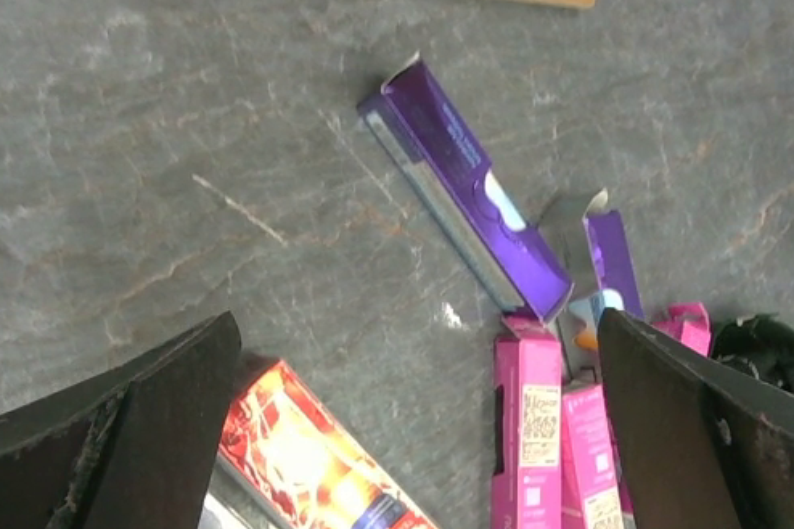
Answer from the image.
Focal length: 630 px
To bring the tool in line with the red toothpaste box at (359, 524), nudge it left.
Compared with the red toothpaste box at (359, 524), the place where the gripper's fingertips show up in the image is higher.
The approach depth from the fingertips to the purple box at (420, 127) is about 227 millimetres.
